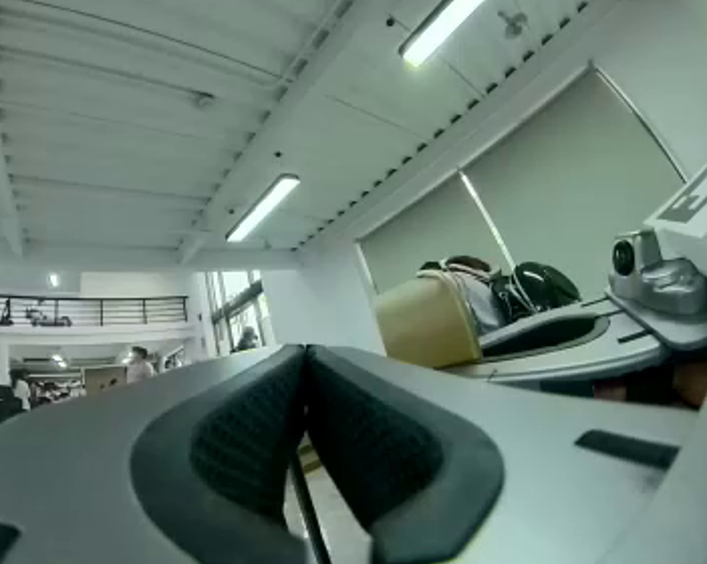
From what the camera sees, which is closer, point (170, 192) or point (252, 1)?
point (252, 1)

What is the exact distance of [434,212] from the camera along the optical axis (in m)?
3.91

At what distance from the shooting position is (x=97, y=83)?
122.4cm

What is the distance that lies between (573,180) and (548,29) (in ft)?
5.26

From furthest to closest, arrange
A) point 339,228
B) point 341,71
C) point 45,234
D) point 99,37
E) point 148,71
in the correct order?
1. point 339,228
2. point 45,234
3. point 341,71
4. point 148,71
5. point 99,37

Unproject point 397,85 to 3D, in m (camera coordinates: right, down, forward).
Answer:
(0.443, -1.687, 2.311)

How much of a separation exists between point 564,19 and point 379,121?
7.502ft

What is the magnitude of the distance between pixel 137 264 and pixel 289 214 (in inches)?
84.80

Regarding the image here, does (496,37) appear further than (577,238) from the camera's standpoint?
No

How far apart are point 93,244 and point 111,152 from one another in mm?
1797

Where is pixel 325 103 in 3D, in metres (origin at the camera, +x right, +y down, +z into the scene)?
(-0.206, -1.472, 2.232)

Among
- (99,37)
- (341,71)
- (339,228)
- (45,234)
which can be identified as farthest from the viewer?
(339,228)

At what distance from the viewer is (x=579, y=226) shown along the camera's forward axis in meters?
2.99

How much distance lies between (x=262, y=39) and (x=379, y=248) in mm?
3347

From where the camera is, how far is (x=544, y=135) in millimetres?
2939

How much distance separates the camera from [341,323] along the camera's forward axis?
195.04 inches

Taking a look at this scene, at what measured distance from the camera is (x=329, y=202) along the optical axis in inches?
159.99

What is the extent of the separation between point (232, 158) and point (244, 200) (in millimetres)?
825

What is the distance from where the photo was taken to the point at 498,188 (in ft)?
11.13

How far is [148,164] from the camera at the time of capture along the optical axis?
6.899 ft

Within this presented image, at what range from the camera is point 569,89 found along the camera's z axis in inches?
103.58

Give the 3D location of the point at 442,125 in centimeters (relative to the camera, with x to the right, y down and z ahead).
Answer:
(108.9, -175.9, 321.5)

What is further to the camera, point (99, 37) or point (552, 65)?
point (552, 65)
